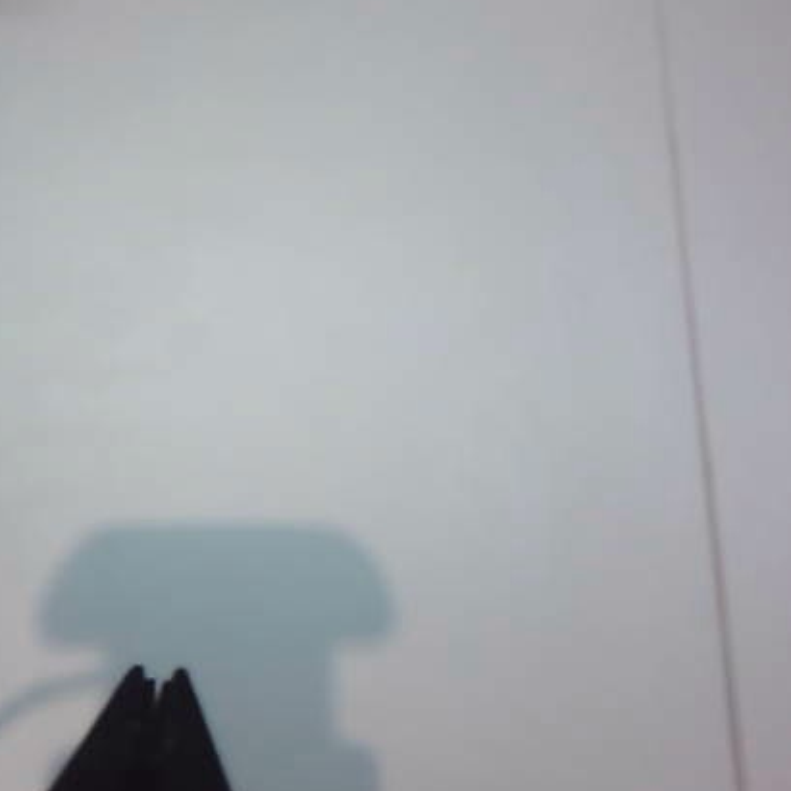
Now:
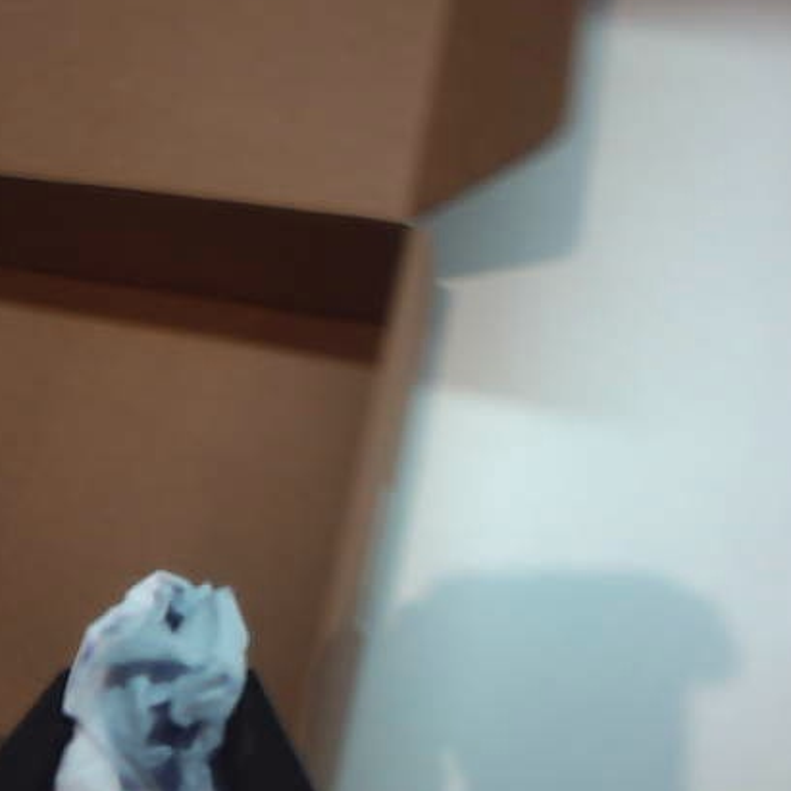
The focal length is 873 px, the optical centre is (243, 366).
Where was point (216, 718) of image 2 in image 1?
moved
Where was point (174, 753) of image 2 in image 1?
moved
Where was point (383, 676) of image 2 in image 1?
out of view
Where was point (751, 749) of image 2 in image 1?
[98, 279]
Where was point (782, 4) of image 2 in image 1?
out of view
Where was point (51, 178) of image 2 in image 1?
out of view
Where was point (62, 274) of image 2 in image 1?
out of view
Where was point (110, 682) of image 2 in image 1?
moved
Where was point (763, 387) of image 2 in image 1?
out of view
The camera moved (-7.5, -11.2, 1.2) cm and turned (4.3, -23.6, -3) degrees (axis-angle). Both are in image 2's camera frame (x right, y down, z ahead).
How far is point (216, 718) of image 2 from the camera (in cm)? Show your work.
Match in image 1: it moved, so can't triangulate
Depth by eye ≈ 9.2 cm
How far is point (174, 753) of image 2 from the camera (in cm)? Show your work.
Match in image 1: it moved, so can't triangulate
Depth by eye ≈ 8.9 cm
